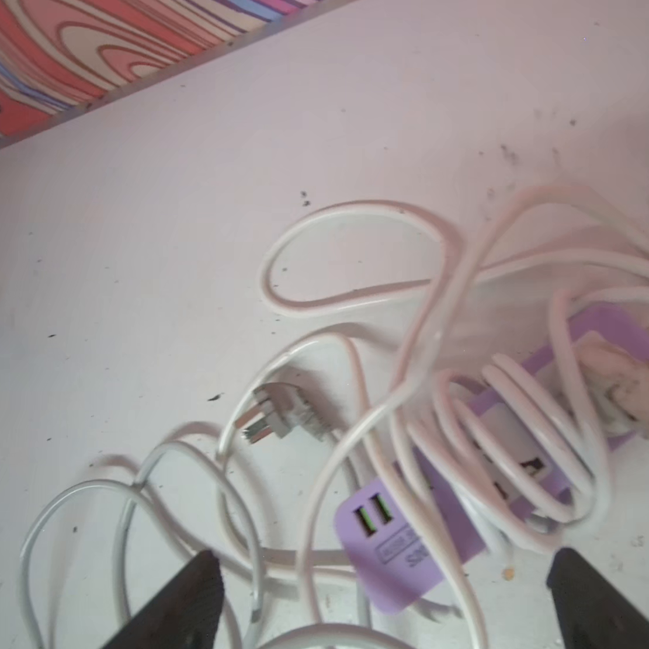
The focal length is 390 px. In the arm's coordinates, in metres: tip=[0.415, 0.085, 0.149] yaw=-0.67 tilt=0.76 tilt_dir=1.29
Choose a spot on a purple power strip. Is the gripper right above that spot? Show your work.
Purple power strip: pixel (391, 547)
Where the gripper would land: (446, 521)
Error right in the picture ≈ -0.026 m
Error up in the picture ≈ -0.012 m
Picture right, in the arm's axes = (cos(yaw), sin(yaw)) = (cos(-0.67), sin(-0.67)) = (0.784, -0.621)
Picture up, in the arm's axes = (-sin(yaw), cos(yaw)) = (0.621, 0.784)
Move = error right * picture right + error up * picture up = -0.026 * (0.784, -0.621) + (-0.012) * (0.621, 0.784) = (-0.028, 0.007) m
Goal = tip + move = (0.415, 0.085) + (-0.028, 0.007) = (0.387, 0.092) m
Distance to move = sqrt((-0.028)^2 + 0.007^2) = 0.029 m
Lined up (within 0.02 m)? 0.029 >= 0.02, so no
